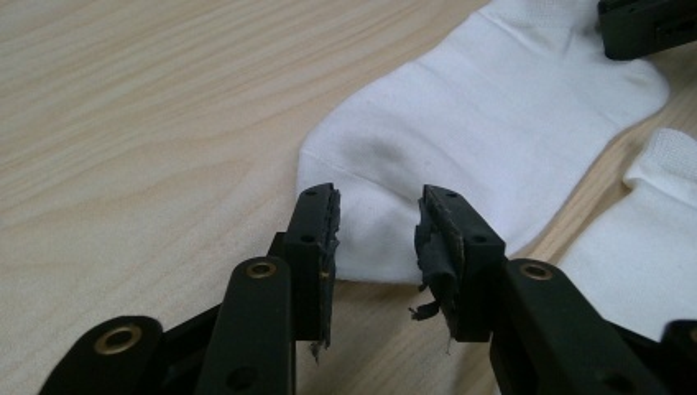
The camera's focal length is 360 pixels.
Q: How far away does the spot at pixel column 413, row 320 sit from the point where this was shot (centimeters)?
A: 10.4 cm.
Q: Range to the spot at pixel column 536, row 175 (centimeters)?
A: 12.4 cm.
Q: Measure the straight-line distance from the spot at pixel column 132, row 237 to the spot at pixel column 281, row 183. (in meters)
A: 0.049 m.
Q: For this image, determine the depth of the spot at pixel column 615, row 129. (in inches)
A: 6.0 in.
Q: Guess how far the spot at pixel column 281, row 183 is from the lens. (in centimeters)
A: 12.3 cm.
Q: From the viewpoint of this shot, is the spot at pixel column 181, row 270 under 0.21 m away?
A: Yes.
